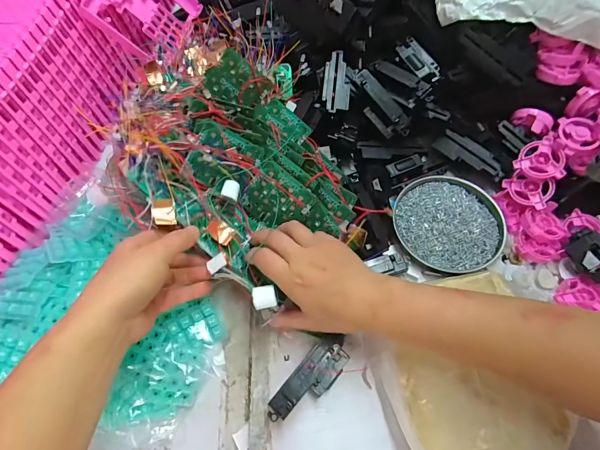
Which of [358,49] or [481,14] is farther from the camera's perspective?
[358,49]

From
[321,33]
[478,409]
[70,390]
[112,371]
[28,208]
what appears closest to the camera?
[70,390]

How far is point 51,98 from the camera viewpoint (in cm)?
42.2

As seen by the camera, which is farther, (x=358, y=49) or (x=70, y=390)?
(x=358, y=49)

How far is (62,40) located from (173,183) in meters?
0.25

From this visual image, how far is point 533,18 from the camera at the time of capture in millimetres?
420

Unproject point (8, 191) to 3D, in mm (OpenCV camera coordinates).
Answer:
(-330, -38, 382)

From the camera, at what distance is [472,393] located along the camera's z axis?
338 mm

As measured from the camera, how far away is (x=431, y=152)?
0.51 m

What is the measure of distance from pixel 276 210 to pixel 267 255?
0.07m

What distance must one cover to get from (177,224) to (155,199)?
3.4 centimetres

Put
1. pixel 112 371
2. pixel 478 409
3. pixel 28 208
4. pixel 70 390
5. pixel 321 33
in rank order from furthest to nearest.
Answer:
pixel 321 33
pixel 28 208
pixel 478 409
pixel 112 371
pixel 70 390

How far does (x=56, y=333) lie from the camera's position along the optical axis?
0.23m

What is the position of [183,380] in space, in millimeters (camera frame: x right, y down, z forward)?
(-125, 165, 364)

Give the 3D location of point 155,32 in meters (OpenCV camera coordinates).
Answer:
(-0.219, -0.290, 0.514)

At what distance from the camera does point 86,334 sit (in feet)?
0.77

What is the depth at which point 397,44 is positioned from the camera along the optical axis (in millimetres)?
496

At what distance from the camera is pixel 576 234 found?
0.43m

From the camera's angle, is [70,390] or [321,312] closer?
[70,390]

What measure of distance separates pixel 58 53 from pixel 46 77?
3.8 centimetres

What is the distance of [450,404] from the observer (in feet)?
1.11

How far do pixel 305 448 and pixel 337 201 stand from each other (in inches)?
10.43

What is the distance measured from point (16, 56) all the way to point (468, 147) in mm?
557
